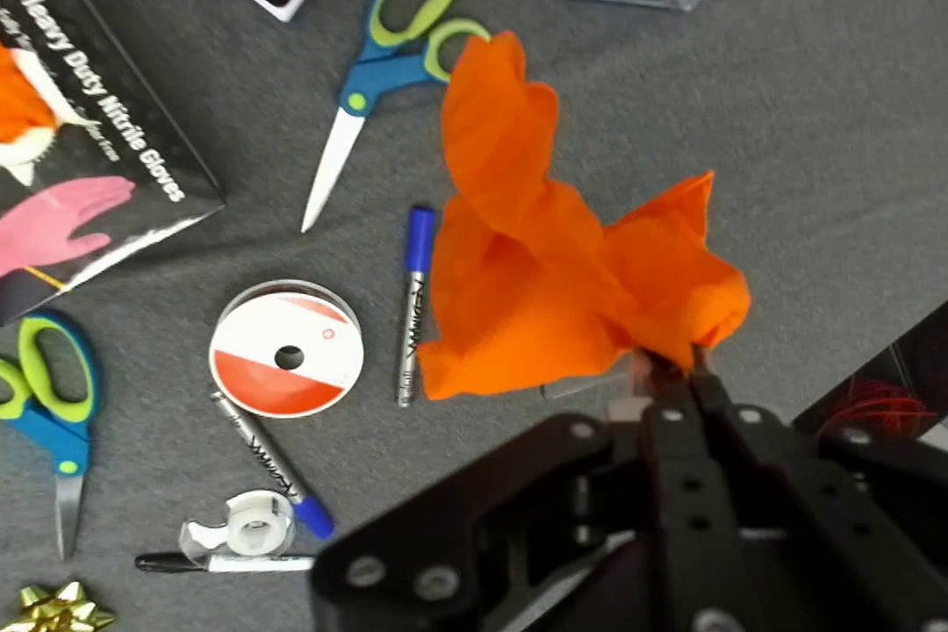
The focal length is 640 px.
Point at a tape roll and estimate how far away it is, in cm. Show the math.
Position in the image: (286, 341)
Edges: (286, 280), (286, 418)
Apparent size = 418 - 280 = 138 px
Actual size ~ 10.0 cm
Depth = focal length * actual size / apparent size = 640 * 10.0 / 138 = 46.4 cm
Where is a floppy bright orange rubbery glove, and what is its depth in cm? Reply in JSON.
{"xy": [563, 290], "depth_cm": 16.1}
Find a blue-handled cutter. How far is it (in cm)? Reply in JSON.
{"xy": [380, 73], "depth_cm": 40.4}
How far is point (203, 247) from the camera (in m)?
0.422
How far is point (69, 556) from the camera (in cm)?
48.6
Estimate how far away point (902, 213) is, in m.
0.610
